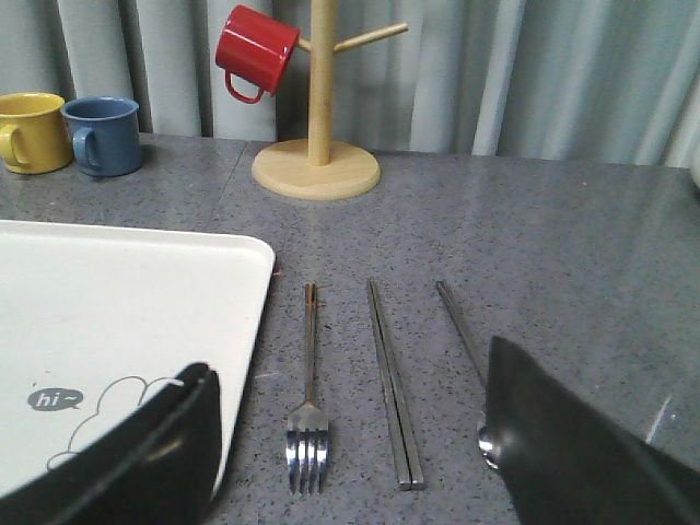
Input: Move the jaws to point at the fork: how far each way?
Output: left: 2.7 centimetres and down: 13.8 centimetres
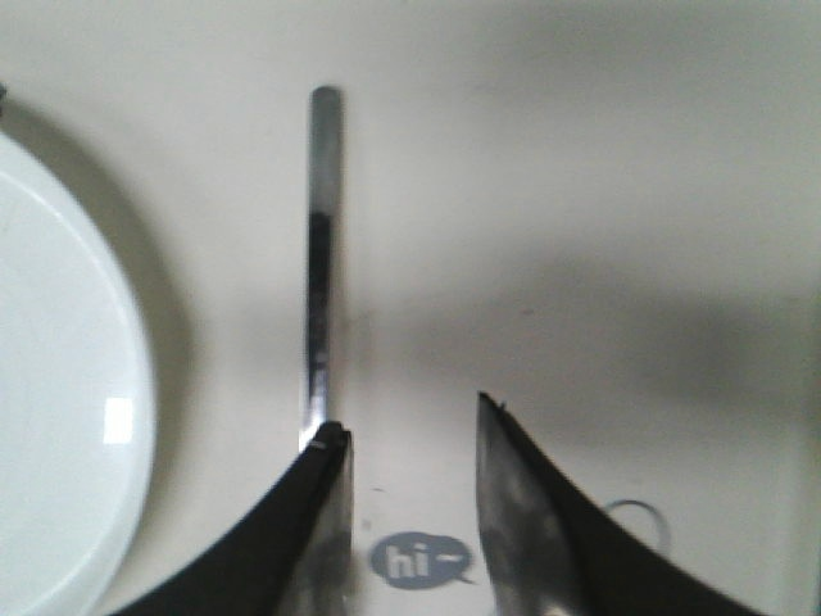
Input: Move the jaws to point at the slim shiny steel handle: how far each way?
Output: left: 2.7 centimetres and up: 5.9 centimetres
